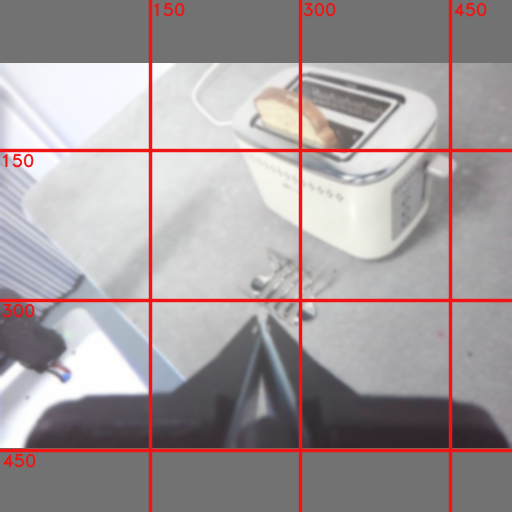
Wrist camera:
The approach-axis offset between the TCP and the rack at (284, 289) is 37.7 centimeters.
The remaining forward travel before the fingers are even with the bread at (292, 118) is 33.5 centimeters.
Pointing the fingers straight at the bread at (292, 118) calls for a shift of 3.4 centimeters right and 6.7 centimeters up.
